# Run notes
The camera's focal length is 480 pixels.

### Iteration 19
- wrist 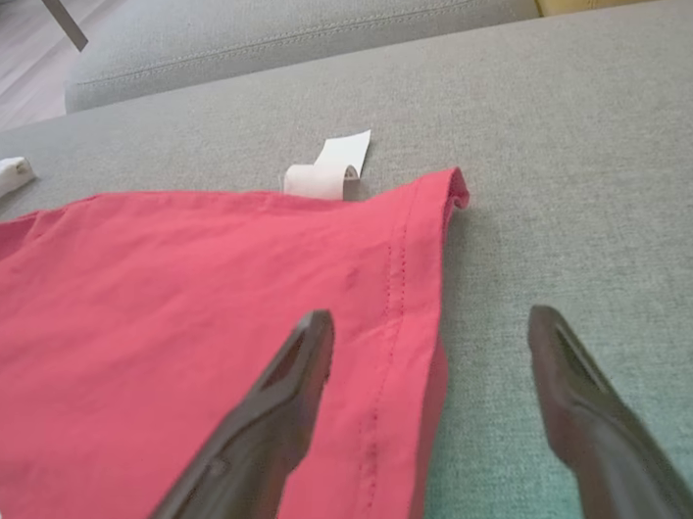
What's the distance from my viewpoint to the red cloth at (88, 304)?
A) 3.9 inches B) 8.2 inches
B)

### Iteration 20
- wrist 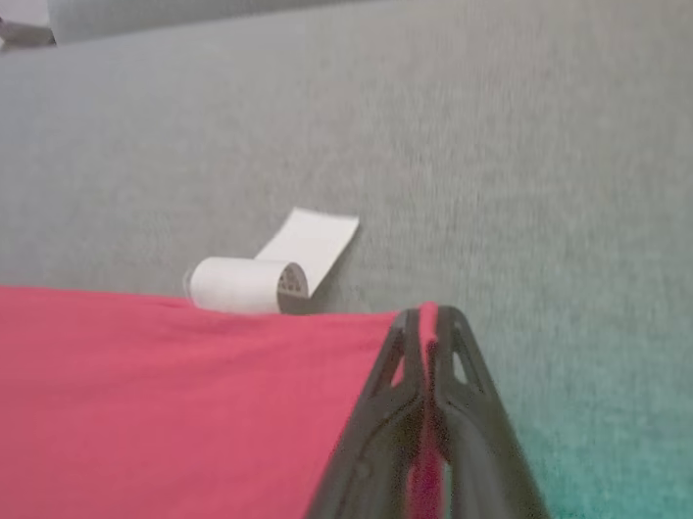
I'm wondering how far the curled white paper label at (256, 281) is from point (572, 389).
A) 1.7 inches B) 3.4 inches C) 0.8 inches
B)
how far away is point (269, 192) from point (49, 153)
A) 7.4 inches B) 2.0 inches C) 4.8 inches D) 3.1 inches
C)
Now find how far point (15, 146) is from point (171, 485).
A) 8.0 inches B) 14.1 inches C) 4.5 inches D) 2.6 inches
A)
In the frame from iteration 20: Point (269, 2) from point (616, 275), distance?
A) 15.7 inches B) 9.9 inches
A)

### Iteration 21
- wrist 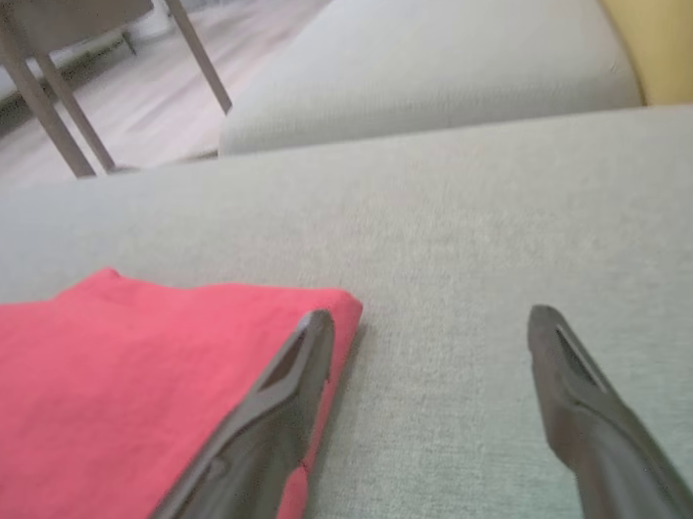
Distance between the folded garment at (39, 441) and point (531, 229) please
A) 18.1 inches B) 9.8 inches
B)
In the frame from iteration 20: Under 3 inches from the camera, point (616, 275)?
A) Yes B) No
B)
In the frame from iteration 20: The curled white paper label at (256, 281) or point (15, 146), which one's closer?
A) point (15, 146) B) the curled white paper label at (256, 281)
B)
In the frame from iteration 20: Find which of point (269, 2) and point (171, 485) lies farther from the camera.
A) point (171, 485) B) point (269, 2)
B)
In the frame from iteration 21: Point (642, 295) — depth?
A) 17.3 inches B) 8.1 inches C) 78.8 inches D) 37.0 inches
B)
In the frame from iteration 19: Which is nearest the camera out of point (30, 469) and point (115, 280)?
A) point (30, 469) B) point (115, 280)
A)
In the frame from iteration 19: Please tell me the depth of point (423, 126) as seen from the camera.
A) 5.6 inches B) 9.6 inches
B)
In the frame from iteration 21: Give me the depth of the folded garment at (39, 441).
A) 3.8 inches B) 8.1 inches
B)
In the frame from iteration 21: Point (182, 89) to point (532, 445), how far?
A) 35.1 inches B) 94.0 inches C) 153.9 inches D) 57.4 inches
B)
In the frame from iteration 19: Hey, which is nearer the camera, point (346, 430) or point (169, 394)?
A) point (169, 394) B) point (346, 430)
B)
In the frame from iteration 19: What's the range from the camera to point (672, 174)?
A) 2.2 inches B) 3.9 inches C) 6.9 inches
C)
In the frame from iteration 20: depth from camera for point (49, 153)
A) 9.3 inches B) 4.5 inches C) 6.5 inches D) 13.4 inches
A)
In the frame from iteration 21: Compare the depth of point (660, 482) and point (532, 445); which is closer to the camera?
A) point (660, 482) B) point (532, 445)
A)
